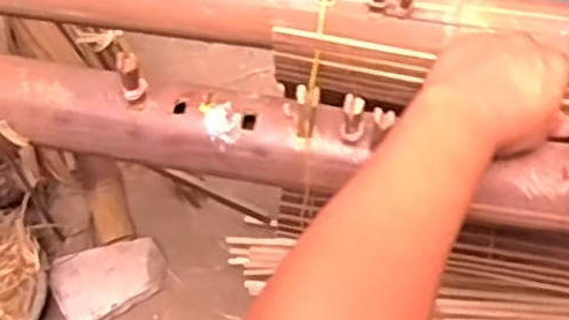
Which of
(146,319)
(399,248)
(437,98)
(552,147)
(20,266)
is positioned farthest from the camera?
(146,319)

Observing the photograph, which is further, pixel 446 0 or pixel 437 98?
pixel 446 0

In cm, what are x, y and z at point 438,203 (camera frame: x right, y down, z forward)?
(8.3, 2.4, 43.2)

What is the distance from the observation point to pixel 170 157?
2.011 ft

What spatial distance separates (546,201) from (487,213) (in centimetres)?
4.2

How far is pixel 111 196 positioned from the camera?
148.8 cm

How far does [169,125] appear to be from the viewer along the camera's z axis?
1.994ft

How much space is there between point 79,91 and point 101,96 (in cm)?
1.7

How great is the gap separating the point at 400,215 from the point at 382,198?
0.013m

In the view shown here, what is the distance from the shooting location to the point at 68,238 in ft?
4.805

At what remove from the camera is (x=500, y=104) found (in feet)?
1.641

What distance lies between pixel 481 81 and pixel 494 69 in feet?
0.062

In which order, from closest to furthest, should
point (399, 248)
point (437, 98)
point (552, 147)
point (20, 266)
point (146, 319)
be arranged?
point (399, 248)
point (437, 98)
point (552, 147)
point (20, 266)
point (146, 319)

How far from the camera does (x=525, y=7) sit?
0.619m

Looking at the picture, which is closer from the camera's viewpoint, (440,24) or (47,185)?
(440,24)

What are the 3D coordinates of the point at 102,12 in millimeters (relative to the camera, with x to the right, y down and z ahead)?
(-150, -122, 653)

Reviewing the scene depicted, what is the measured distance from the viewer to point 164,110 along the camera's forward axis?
0.606 metres

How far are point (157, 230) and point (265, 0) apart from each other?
3.097 ft

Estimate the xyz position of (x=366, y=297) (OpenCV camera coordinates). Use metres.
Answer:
(0.037, 0.062, 0.359)

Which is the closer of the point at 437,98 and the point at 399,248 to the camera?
the point at 399,248

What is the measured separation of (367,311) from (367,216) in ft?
0.198

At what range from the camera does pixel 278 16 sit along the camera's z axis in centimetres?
63.2

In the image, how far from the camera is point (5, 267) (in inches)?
52.16
